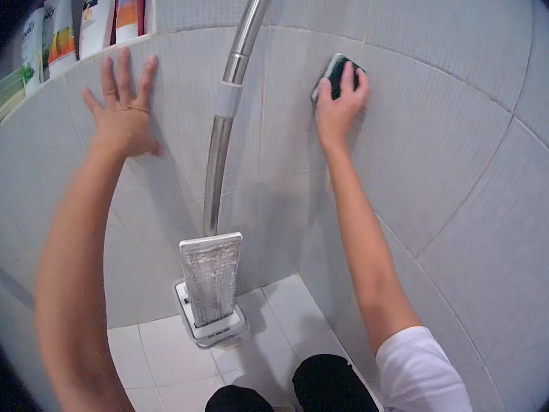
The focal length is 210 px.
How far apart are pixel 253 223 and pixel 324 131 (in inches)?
11.87

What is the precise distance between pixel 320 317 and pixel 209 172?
2.505 ft

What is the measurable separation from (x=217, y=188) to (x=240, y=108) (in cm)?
13.3

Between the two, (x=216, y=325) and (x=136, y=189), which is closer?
(x=136, y=189)

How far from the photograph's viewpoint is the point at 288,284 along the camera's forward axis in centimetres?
87.6

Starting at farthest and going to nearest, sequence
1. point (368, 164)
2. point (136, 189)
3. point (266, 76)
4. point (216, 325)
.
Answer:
1. point (216, 325)
2. point (368, 164)
3. point (136, 189)
4. point (266, 76)

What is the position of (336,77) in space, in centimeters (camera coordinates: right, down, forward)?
(9.6, -20.7, 28.2)

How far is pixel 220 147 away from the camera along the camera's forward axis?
228 mm

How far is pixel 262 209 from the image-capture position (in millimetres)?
499

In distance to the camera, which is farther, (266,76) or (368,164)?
(368,164)

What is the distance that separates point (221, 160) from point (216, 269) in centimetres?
19.1

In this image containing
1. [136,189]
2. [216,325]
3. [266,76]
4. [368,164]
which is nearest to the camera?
[266,76]

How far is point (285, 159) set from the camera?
42.0 cm

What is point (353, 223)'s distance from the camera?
28.6 centimetres

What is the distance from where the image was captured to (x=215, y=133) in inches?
8.49

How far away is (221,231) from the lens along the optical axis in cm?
48.1

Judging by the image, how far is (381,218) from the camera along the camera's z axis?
14.75 inches

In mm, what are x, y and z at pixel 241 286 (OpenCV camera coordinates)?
(-133, 312, 768)

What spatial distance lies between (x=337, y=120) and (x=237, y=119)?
15.6 cm

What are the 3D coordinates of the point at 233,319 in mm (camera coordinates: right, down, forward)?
(-100, 269, 441)

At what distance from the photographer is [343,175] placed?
0.985 ft

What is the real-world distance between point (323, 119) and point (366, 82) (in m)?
0.11

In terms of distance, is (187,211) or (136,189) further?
(187,211)
